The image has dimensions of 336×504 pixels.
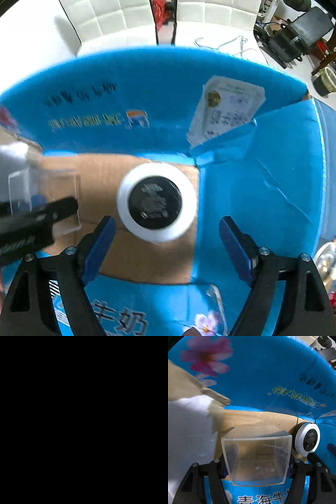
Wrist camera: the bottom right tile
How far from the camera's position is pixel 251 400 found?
0.116m

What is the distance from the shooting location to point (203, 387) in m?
0.079

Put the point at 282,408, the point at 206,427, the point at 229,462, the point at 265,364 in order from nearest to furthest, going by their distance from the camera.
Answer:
the point at 265,364, the point at 229,462, the point at 206,427, the point at 282,408

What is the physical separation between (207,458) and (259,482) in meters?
0.104

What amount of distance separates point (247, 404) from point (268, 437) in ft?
0.244

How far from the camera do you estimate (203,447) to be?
109 mm

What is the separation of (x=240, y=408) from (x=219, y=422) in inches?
1.68

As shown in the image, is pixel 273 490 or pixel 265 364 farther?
pixel 273 490

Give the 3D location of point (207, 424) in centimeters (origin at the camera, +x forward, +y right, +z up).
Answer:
(10.8, -6.9, -0.6)

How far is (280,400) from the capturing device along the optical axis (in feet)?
0.359

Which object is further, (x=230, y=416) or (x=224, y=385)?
(x=230, y=416)

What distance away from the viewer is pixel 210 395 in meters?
0.095

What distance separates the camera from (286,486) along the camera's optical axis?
132mm

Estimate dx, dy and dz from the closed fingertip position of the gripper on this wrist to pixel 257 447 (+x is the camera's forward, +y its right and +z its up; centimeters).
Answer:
(1.5, 0.3, -1.0)

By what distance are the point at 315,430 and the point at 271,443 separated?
0.103m

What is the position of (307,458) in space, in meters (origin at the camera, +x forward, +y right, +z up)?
(0.098, 0.094, -0.064)

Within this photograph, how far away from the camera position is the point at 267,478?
0.078m

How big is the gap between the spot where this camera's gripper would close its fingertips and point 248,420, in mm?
44

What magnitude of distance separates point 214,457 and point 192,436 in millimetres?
67

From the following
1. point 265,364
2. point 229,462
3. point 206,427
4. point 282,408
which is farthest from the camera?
point 282,408

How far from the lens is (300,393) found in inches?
3.37

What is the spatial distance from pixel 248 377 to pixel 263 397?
42 millimetres

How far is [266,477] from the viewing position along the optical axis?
0.081 m

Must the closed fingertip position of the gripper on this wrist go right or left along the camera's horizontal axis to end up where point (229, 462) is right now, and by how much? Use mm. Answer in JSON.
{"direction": "left", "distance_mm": 33}

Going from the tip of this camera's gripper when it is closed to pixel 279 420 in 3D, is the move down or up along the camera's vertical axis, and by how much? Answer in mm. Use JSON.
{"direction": "up", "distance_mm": 40}

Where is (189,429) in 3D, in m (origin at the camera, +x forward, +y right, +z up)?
(0.083, -0.085, -0.012)

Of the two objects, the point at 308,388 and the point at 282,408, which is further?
the point at 282,408
